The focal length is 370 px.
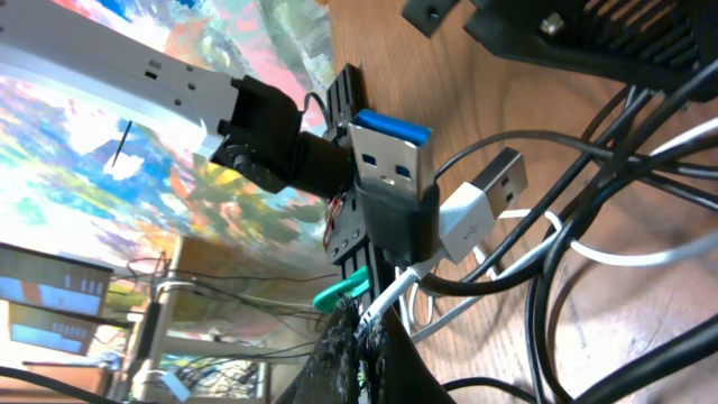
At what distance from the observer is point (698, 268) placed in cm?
16.0

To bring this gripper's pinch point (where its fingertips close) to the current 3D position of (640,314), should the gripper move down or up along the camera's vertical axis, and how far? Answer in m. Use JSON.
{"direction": "down", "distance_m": 0.020}

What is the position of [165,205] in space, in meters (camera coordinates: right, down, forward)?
(-0.695, 0.021, 1.324)

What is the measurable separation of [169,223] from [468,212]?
1.504 m

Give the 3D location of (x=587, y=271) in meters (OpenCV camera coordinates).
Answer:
(0.127, 0.039, 0.198)

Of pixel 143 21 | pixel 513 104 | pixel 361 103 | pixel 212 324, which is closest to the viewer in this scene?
pixel 513 104

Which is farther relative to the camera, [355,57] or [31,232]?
[31,232]

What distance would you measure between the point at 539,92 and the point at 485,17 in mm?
162

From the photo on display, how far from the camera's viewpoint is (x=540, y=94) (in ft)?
0.845

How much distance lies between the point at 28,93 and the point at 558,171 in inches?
48.33

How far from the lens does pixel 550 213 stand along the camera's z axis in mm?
221

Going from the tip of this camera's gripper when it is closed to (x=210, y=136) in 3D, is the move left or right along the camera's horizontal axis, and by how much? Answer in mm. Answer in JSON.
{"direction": "left", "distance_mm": 122}

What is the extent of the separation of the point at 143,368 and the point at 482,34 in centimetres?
152.1

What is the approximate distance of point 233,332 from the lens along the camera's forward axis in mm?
2026

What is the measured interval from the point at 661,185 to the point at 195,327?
2.121 m

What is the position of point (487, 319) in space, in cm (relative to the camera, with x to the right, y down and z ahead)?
(8.7, 7.9, 24.0)

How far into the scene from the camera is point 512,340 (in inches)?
8.73

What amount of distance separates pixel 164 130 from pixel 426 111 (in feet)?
0.793

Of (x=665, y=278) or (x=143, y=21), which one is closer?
(x=665, y=278)

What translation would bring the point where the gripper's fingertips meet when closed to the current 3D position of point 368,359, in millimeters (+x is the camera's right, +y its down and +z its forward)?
(2, -7, -31)

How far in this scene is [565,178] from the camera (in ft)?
0.700

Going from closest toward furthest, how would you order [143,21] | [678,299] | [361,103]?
[678,299] → [361,103] → [143,21]

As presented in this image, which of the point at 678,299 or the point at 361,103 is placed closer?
the point at 678,299

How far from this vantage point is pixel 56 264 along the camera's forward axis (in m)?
1.240

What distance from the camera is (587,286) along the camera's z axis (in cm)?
19.5

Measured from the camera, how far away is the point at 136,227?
55.24 inches

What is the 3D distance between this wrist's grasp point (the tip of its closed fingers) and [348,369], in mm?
34
